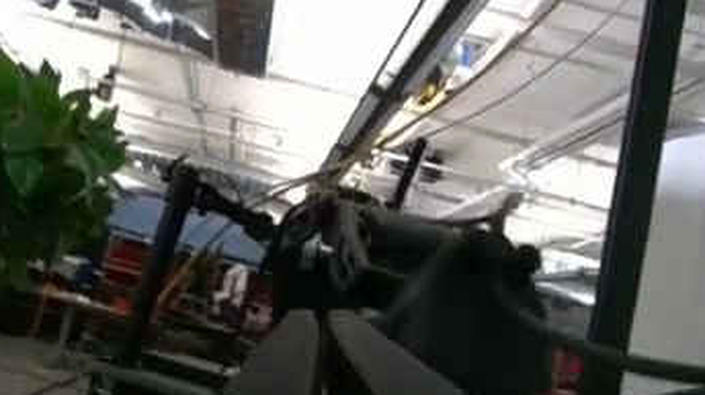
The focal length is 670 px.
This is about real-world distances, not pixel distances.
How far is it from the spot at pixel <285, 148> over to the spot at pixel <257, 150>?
23 cm
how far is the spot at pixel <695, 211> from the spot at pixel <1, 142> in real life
396 cm
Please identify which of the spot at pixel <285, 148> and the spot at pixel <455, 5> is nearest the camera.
the spot at pixel <455, 5>
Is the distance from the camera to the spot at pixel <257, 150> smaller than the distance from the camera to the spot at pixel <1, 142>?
nope
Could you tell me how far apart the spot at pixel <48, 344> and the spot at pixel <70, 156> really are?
556 cm
